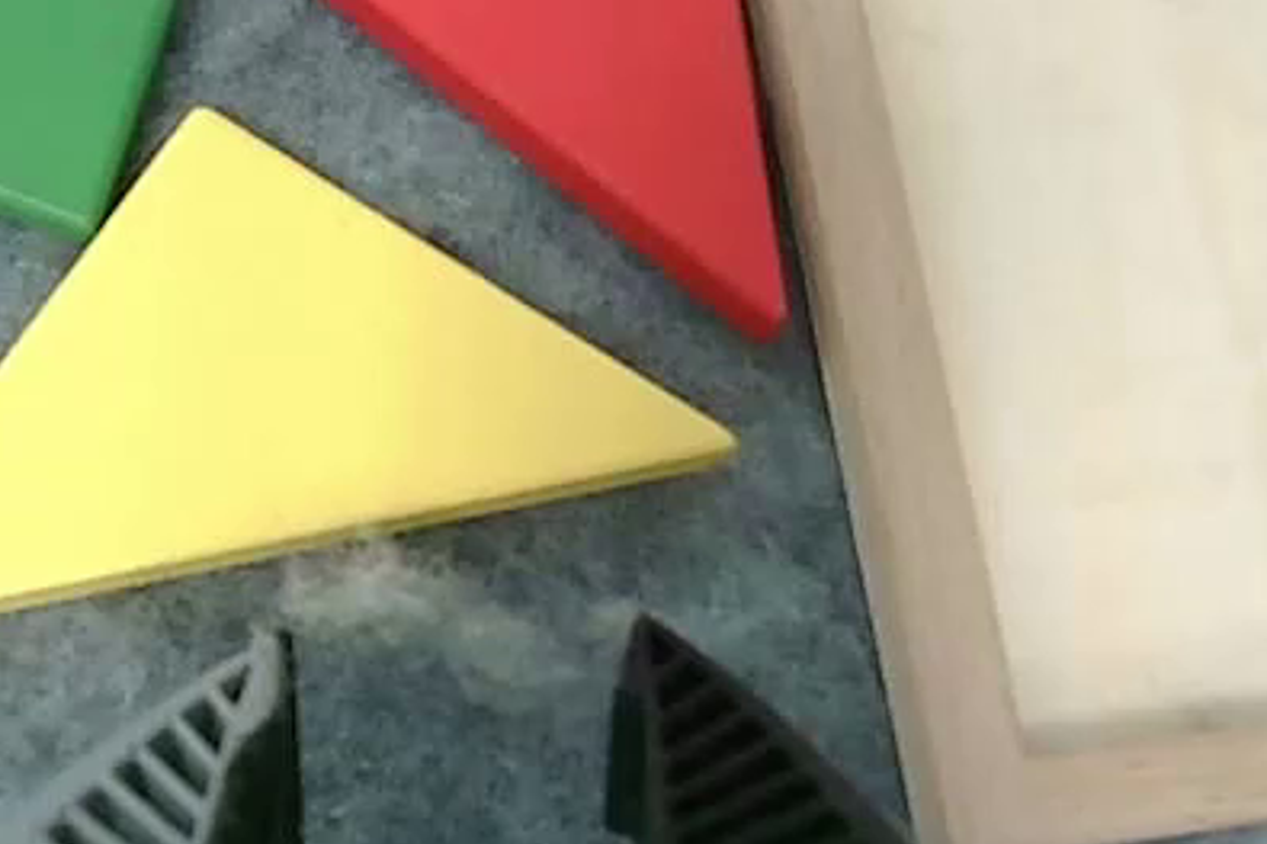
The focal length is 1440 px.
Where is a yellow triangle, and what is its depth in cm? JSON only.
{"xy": [251, 399], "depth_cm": 14.8}
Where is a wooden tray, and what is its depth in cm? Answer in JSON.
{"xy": [845, 319], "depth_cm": 16.0}
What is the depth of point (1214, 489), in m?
0.162
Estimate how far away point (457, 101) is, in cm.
16.1
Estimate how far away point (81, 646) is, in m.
0.151
